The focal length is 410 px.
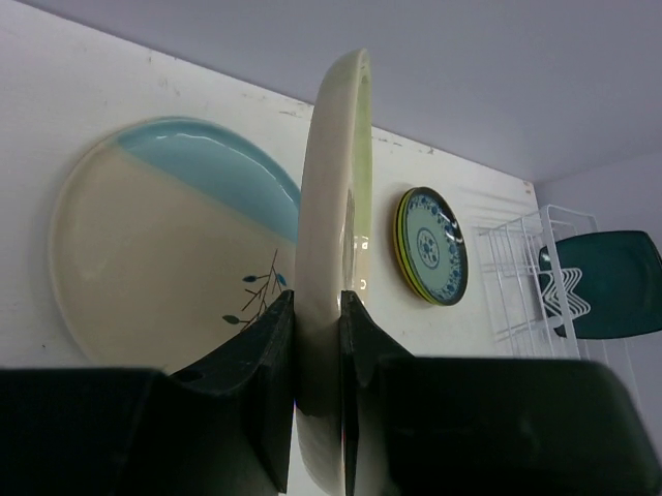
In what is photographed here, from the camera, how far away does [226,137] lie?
324mm

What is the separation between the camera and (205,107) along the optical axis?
33.2cm

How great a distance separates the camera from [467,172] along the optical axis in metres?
0.667

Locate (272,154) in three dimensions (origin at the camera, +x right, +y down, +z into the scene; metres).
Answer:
(-0.057, -0.092, 0.374)

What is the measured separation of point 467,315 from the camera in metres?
0.575

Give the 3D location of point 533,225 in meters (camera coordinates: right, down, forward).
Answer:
(0.420, -0.058, 0.848)

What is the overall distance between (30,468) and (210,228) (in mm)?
291

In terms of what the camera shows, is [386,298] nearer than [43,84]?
No

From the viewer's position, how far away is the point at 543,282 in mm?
761

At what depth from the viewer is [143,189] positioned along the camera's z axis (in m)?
0.278

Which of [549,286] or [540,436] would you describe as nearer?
[540,436]

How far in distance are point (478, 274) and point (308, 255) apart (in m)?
0.566

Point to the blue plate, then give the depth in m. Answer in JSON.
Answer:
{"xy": [155, 249], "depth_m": 0.278}

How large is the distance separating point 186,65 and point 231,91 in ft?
0.137

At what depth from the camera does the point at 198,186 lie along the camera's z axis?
0.307 m

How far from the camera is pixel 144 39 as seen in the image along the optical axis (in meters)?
0.299

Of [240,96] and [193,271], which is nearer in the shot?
[193,271]

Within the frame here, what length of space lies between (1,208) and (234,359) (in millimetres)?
222
